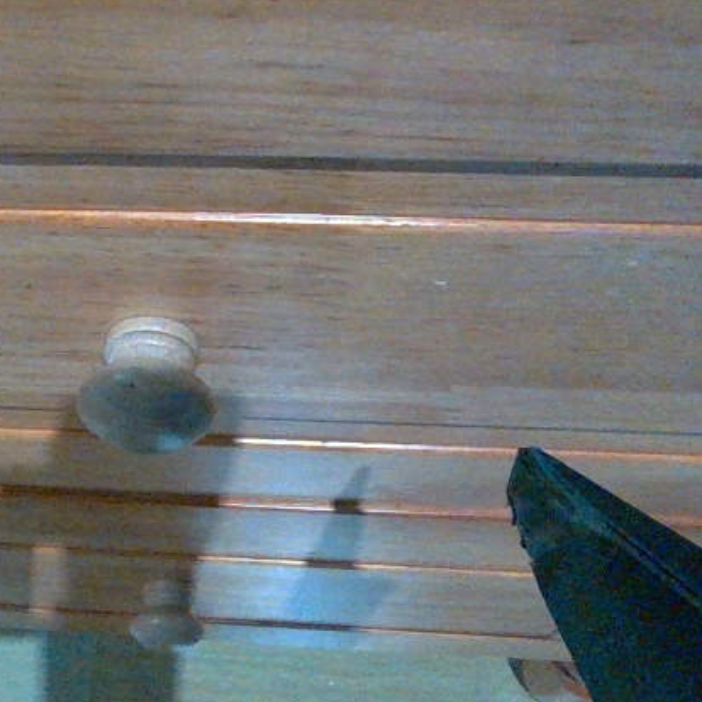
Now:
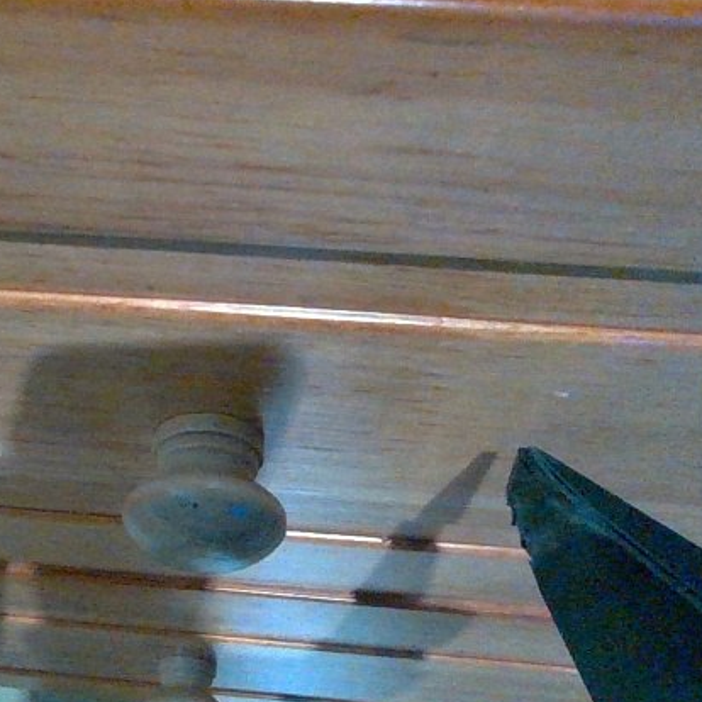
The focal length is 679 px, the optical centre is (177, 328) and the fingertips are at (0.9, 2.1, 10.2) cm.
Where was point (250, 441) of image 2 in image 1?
[183, 339]
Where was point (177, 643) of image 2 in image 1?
[160, 565]
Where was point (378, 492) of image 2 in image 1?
[306, 390]
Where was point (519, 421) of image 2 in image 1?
[411, 311]
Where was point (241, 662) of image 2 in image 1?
[220, 583]
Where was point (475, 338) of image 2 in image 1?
[357, 232]
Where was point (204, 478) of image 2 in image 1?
[141, 365]
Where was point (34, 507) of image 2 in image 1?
[19, 424]
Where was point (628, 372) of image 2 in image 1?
[489, 258]
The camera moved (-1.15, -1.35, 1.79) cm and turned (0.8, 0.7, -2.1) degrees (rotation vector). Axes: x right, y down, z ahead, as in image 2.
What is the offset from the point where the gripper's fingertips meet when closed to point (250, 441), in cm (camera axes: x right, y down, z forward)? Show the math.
Match in image 1: (183, 339)
Lens distortion: small
Corrected for the turn = (183, 339) rotated by (-0.8, -0.7, 2.1) degrees = (174, 349)
Shift in y = 349 - 441 = -92 px
Pixels from centre = 349 - 328 = 21 px
Depth = (focal length · move down - pixels from centre · move ahead) / shift = (679 · (-1.35) - 21 · 1.79) / (-92) = (-916.65 - 37.59) / (-92) = -954.24 / (-92) = 10.4 cm
Right of the camera = (x - centre x) · depth / focal length = (250 - 177) · 10.4 / 679 = 1.1 cm
Down from the camera = (y - centre y) · depth / focal length = (441 - 328) · 10.4 / 679 = 1.7 cm
From the fingertips = (right, down, depth) - fingertips = (1.1, 1.7, 10.4) - (0.9, 2.1, 10.2) = (0.2, -0.4, 0.2) cm
Is that point where the fingertips would close? yes
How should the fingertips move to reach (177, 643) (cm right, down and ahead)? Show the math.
Match in image 1: (160, 565)
Lens distortion: small
Corrected for the turn = (160, 565) rotated by (-0.8, -0.7, 2.1) degrees = (143, 575)
Shift in y = 575 - 643 = -68 px
Pixels from centre = 575 - 328 = 247 px
Depth = (focal length · move down - pixels from centre · move ahead) / shift = (679 · (-1.35) - 247 · 1.79) / (-68) = (-916.65 - 442.13) / (-68) = -1358.78 / (-68) = 20.0 cm
Right of the camera = (x - centre x) · depth / focal length = (177 - 177) · 20.0 / 679 = 0.0 cm
Down from the camera = (y - centre y) · depth / focal length = (643 - 328) · 20.0 / 679 = 9.3 cm
From the fingertips = (right, down, depth) - fingertips = (0.0, 9.3, 20.0) - (0.9, 2.1, 10.2) = (-0.9, 7.2, 9.8) cm
Is that point where the fingertips would close? no
